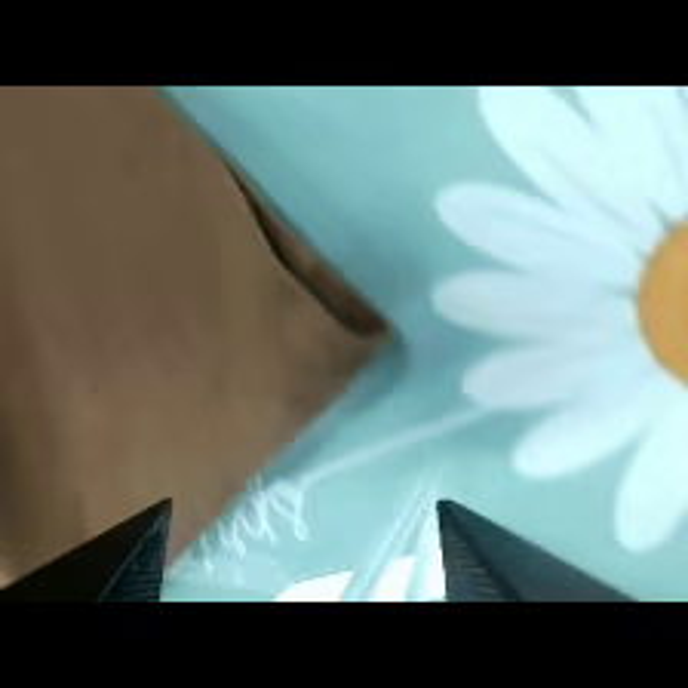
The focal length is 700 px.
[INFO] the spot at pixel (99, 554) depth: 6.0 inches.
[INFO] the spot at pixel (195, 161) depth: 7.3 inches.
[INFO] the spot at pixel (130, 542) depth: 6.4 inches.
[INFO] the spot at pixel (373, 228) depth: 6.7 inches.
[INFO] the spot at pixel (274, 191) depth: 7.0 inches.
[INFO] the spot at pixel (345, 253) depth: 7.0 inches.
